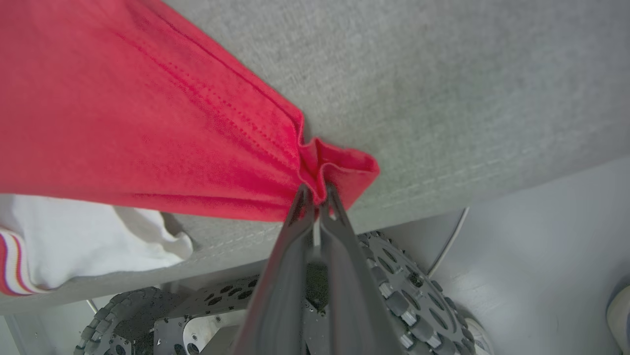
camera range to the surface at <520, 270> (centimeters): 36.7
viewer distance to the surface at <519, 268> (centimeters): 36.7
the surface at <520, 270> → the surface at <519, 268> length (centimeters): 0.3
